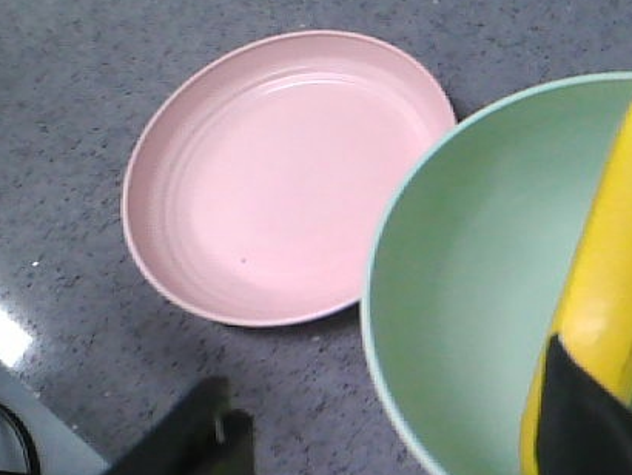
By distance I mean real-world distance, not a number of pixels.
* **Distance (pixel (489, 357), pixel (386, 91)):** 182 millimeters
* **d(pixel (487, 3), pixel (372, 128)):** 121 millimeters
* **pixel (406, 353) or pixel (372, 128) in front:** pixel (406, 353)
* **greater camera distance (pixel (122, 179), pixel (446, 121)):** pixel (122, 179)
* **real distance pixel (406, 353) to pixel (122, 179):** 257 millimeters
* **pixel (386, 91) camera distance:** 454 millimeters
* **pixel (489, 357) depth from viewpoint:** 349 millimeters
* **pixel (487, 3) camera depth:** 483 millimeters
